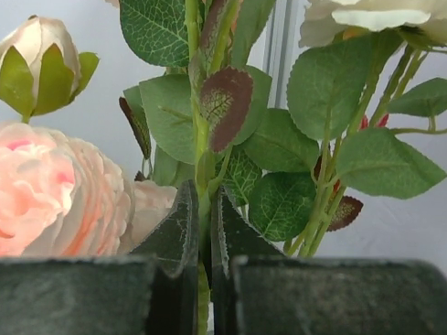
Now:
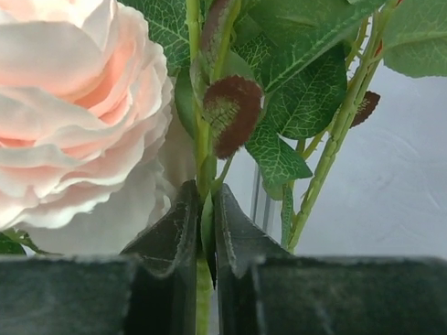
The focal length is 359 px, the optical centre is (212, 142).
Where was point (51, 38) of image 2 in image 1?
[83, 215]
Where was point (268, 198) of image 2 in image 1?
hidden
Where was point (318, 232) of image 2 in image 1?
hidden
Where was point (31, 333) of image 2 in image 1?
on the gripper
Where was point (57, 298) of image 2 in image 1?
on the gripper
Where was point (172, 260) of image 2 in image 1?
on the gripper
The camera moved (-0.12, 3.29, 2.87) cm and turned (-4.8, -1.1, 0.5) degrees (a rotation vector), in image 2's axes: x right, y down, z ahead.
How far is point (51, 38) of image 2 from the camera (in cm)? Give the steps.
Match in image 1: (83, 215)
Lens distortion: small
Without the rotation = (83, 215) rotated by (4.8, 1.1, -0.5) degrees = (93, 185)
Disparity in y = 185 − 38 = 147 px
Pixels from centre = 185 − 142 = 43 px
Depth = (focal length × move down − pixels from centre × move ahead) / disparity = (359 × 3.29 − 43 × 2.87) / 147 = (1181.11 − 123.41) / 147 = 1057.7 / 147 = 7.2 cm
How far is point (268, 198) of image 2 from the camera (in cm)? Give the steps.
Match in image 1: hidden, so can't triangulate
Depth ≈ 58.6 cm
